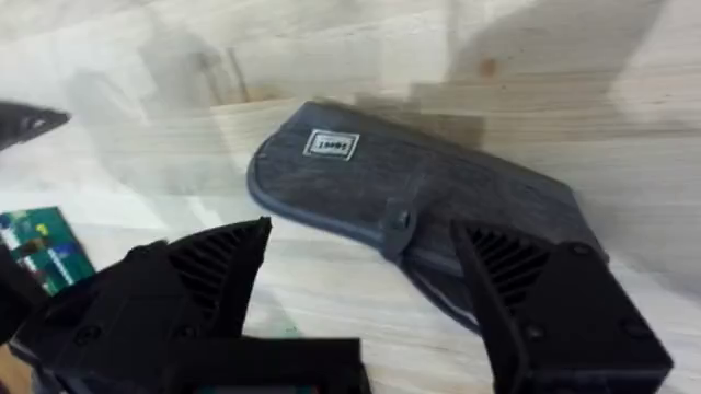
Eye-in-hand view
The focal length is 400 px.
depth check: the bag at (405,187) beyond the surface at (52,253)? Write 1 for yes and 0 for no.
0

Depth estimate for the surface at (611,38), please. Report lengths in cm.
22.2 centimetres from the camera.

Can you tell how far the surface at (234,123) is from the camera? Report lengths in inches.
The camera is 14.1 inches from the surface at (234,123).

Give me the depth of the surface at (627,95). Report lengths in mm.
It's roughly 231 millimetres from the lens.

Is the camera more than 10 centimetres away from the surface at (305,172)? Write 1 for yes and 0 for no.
1

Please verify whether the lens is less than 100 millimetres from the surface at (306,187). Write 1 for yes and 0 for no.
0

